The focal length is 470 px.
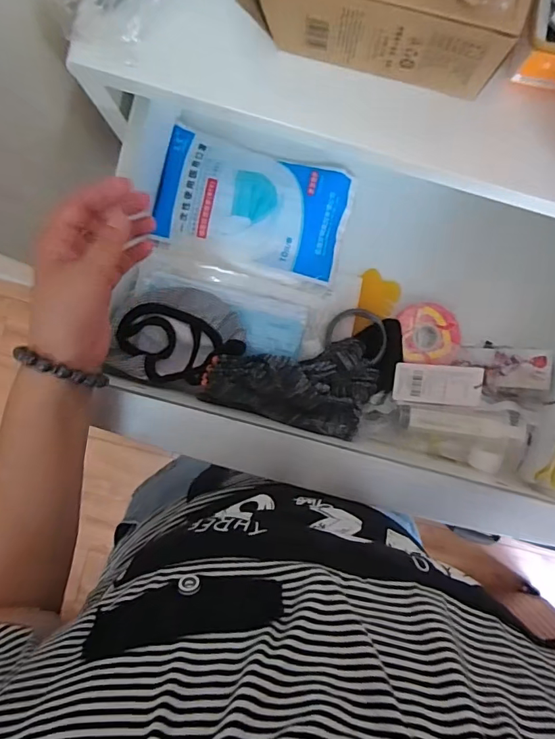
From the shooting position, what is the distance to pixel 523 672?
24.5 centimetres

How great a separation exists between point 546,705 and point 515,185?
1.291ft

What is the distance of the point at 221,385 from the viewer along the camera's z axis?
484 mm

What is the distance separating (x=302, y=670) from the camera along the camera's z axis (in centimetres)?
22.8

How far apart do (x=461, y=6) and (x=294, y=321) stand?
30.7 cm

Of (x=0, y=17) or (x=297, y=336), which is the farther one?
(x=297, y=336)

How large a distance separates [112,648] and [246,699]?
7.2 centimetres

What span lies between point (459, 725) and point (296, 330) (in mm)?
392

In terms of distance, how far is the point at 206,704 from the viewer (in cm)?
21.1

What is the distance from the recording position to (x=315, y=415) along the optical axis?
488 millimetres

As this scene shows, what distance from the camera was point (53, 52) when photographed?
40.7 cm

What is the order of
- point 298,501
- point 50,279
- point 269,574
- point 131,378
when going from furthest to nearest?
point 131,378, point 298,501, point 50,279, point 269,574

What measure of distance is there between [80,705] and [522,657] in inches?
9.03

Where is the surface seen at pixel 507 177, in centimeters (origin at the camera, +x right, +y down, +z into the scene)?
(20.8, -17.2, 42.4)

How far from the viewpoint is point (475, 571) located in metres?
1.260

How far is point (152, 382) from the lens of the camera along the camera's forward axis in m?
0.496

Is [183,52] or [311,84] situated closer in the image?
[183,52]

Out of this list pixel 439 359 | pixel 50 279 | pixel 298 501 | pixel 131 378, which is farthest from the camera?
pixel 439 359

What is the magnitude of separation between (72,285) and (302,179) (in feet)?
0.985

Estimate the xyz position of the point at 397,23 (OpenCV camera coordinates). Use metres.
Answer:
(0.083, -0.237, 0.330)

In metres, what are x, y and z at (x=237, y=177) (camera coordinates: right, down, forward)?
(-0.043, -0.208, 0.524)

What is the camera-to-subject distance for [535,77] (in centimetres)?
36.6

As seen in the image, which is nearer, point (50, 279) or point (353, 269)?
point (50, 279)
